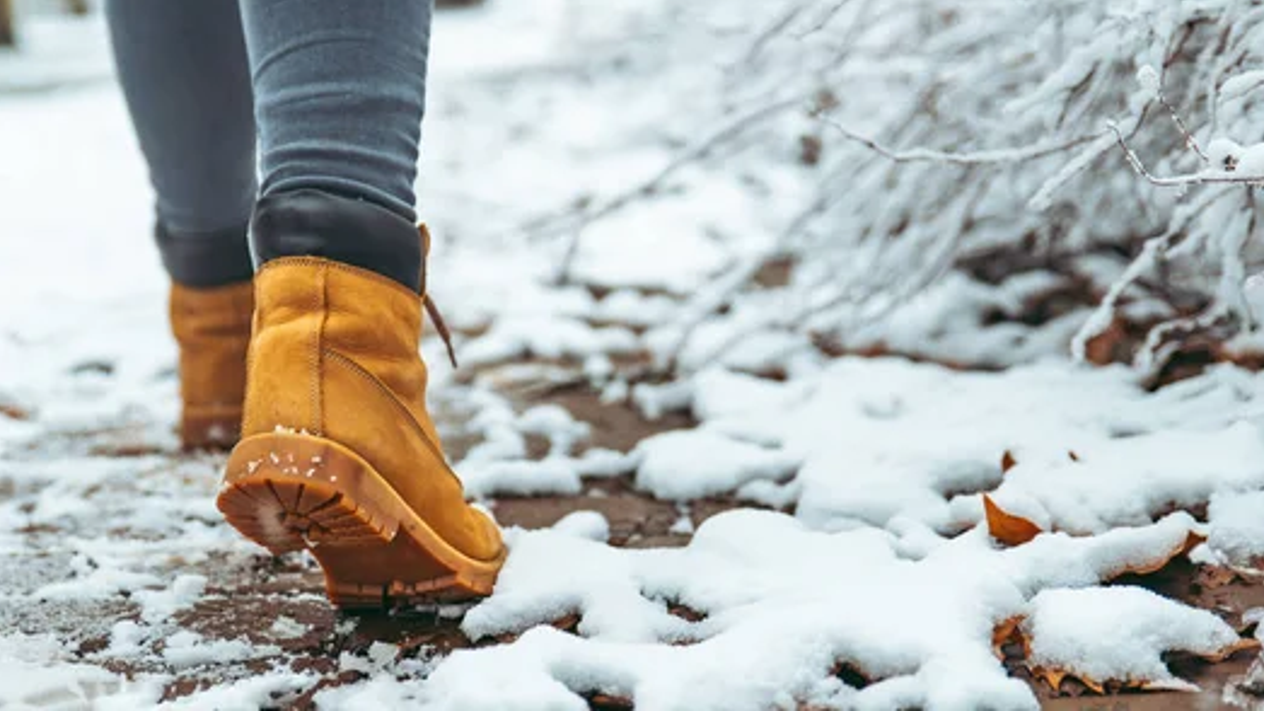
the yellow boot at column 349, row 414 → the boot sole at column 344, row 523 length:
5.3cm
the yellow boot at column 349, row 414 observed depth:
92.5cm
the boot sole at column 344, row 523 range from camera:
90.6cm
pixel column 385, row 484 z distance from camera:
92.5cm
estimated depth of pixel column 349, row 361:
93.7cm
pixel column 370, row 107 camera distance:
95.4cm
